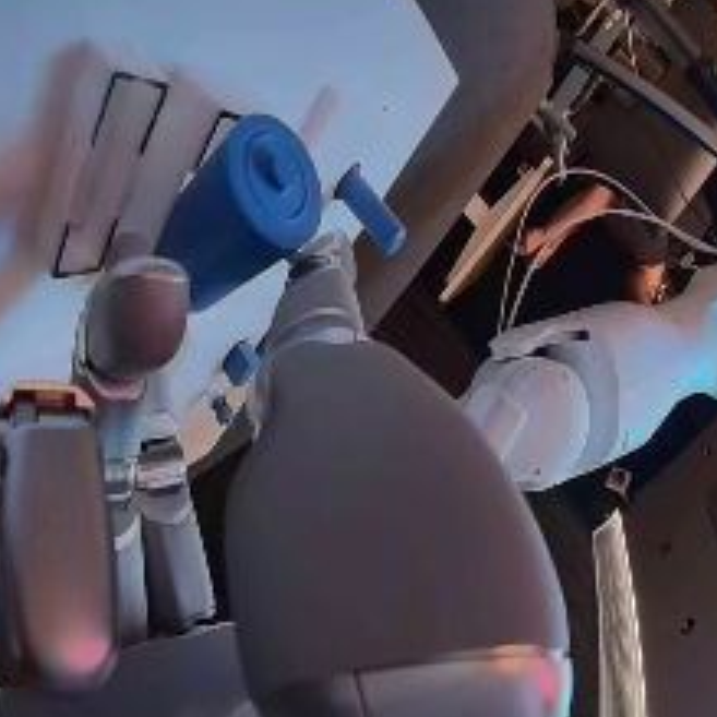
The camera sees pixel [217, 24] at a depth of 0.11 m.
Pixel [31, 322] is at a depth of 0.12 m.
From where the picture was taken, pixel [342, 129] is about 0.22 m away.
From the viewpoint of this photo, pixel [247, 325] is 0.29 m away.
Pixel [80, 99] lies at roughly 0.09 m from the camera.
